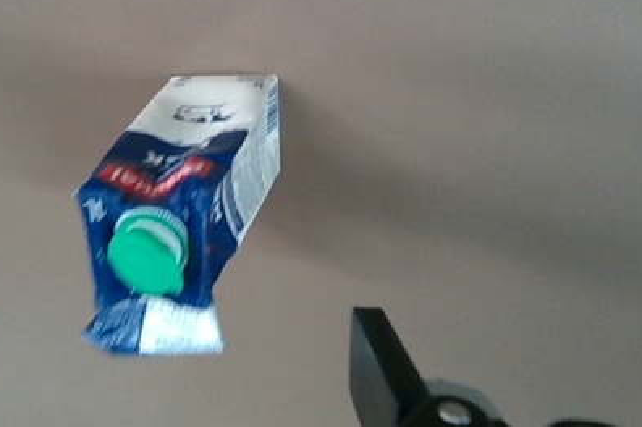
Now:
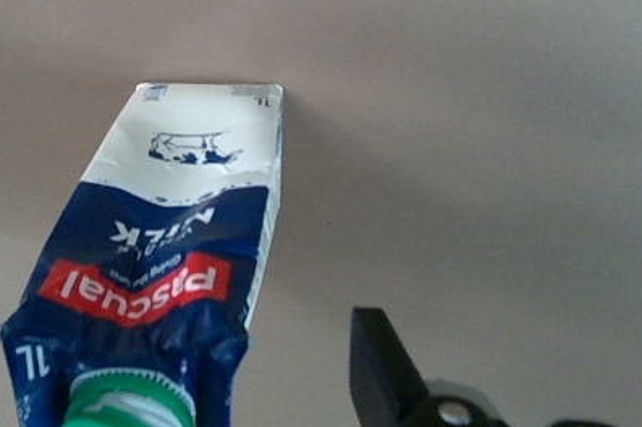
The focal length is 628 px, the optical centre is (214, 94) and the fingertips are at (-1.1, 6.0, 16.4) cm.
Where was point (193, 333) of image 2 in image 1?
[184, 191]
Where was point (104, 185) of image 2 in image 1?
[140, 133]
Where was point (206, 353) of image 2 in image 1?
[191, 203]
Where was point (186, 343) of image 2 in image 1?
[180, 197]
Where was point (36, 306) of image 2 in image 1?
[95, 182]
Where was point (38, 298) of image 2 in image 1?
[96, 179]
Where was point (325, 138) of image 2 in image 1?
[319, 119]
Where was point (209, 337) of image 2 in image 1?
[193, 194]
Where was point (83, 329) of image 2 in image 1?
[123, 193]
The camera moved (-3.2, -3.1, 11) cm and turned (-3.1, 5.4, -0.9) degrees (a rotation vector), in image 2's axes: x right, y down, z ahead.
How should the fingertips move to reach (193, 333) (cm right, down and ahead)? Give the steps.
Match in image 1: (184, 191)
Lens distortion: small
Without the rotation = (184, 191) rotated by (3.1, -5.4, 0.9) degrees = (123, 156)
Disparity in y = 156 − 333 = -177 px
Pixels from centre = 156 − 94 = 62 px
Depth = (focal length × move down − pixels from centre × move ahead) ÷ disparity = (628 × (-3.1) − 62 × 11) ÷ (-177) = (-1946.8 − 682) ÷ (-177) = -2628.8 ÷ (-177) = 14.9 cm
Right of the camera = (x − centre x) × depth ÷ focal length = (193 − 214) × 14.9 ÷ 628 = -0.5 cm
Down from the camera = (y − centre y) × depth ÷ focal length = (333 − 94) × 14.9 ÷ 628 = 5.7 cm
From the fingertips = (right, down, depth) − fingertips = (-0.5, 5.7, 14.9) − (-1.1, 6.0, 16.4) = (0.6, -0.3, -1.5) cm
Would closing now pinch that exact spot? yes
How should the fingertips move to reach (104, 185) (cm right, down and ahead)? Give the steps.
Match in image 1: (140, 133)
Lens distortion: small
Without the rotation = (140, 133) rotated by (3.1, -5.4, 0.9) degrees = (79, 98)
Disparity in y = 98 − 185 = -87 px
Pixels from centre = 98 − 94 = 4 px
Depth = (focal length × move down − pixels from centre × move ahead) ÷ disparity = (628 × (-3.1) − 4 × 11) ÷ (-87) = (-1946.8 − 44) ÷ (-87) = -1990.8 ÷ (-87) = 22.9 cm
Right of the camera = (x − centre x) × depth ÷ focal length = (104 − 214) × 22.9 ÷ 628 = -4.0 cm
Down from the camera = (y − centre y) × depth ÷ focal length = (185 − 94) × 22.9 ÷ 628 = 3.3 cm
From the fingertips = (right, down, depth) − fingertips = (-4.0, 3.3, 22.9) − (-1.1, 6.0, 16.4) = (-2.9, -2.7, 6.5) cm
Would closing now pinch that exact spot? no
